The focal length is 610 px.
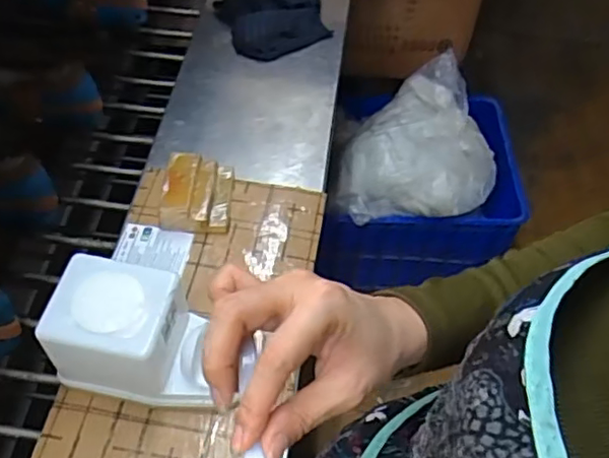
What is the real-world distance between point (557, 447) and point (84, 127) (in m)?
0.93

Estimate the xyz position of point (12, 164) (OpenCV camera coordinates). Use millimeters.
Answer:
(-370, -82, 757)

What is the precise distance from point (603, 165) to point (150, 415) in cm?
194.4

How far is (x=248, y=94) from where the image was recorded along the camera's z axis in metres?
0.92

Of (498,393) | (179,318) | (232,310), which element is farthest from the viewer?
(179,318)

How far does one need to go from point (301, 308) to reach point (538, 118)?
7.071 feet

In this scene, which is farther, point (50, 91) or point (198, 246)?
point (50, 91)

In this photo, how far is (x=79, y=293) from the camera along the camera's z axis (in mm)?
545

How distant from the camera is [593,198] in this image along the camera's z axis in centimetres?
204.5

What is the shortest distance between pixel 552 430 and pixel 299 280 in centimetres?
14.3

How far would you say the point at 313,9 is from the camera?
3.310 ft

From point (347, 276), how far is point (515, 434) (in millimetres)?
1355

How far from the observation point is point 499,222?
1.44m

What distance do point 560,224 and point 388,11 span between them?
3.097 ft

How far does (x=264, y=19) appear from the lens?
986mm

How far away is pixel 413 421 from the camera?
1.353ft

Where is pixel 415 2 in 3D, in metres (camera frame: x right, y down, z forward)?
(0.248, -0.511, 1.472)

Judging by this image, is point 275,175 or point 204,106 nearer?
point 275,175

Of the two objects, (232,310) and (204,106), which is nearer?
(232,310)

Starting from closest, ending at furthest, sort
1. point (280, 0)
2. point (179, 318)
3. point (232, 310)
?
point (232, 310), point (179, 318), point (280, 0)

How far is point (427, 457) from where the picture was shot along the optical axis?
237mm

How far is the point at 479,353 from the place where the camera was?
22.5 centimetres

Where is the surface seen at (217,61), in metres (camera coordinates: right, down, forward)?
(-0.135, -0.252, 0.950)
